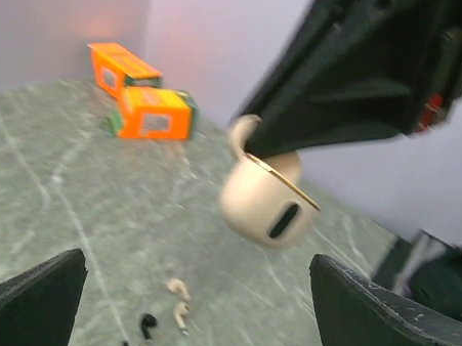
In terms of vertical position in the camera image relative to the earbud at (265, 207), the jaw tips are further down.
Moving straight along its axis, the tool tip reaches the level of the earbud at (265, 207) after 0.025m.
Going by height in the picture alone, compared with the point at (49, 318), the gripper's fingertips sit higher.
